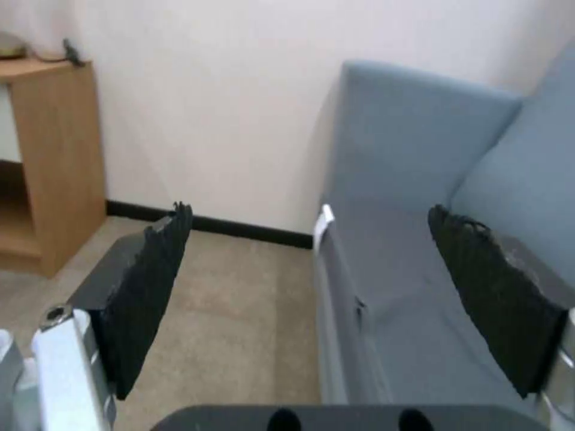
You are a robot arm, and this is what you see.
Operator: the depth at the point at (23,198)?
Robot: about 99.4 centimetres
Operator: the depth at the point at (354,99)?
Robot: about 88.5 centimetres
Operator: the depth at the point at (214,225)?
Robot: about 116.9 centimetres
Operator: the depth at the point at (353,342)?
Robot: about 47.0 centimetres
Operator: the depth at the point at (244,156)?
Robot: about 108.1 centimetres
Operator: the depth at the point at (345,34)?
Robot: about 93.9 centimetres
